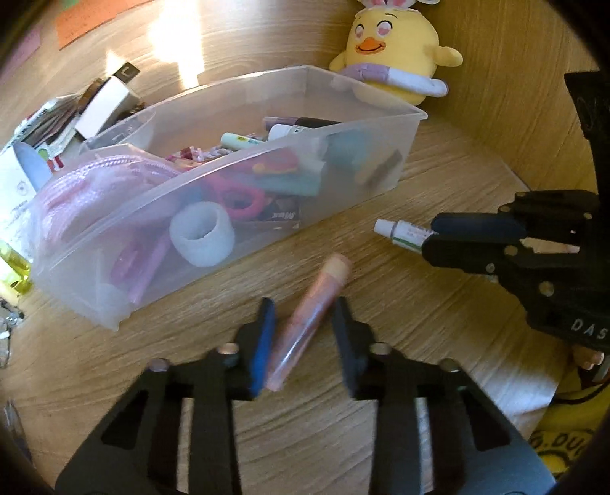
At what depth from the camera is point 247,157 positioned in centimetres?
9.0

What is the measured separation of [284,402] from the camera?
3.88 inches

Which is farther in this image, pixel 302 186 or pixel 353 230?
pixel 353 230

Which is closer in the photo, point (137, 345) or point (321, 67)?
point (137, 345)

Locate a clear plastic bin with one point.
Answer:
[366,125]

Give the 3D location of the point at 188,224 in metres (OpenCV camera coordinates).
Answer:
(-0.054, -0.011, 0.100)

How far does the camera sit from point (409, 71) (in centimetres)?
20.6

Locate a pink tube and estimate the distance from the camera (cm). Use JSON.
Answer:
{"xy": [310, 318], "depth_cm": 11.7}

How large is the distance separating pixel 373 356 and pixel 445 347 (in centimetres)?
7.1

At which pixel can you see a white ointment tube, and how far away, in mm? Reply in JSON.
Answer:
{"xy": [402, 232], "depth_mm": 132}

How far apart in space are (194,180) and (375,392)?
0.343 ft

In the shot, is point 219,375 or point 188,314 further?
point 188,314

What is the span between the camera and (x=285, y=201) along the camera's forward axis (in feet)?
0.421

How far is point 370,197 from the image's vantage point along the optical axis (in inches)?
6.96

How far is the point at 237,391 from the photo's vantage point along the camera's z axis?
62 millimetres

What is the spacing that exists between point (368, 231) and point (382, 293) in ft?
0.154

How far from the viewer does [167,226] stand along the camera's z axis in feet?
0.304

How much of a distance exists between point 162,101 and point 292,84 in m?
0.137

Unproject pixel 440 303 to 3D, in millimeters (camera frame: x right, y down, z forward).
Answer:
(85, 35, 127)

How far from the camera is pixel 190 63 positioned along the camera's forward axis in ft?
0.679

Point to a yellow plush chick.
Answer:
(397, 49)
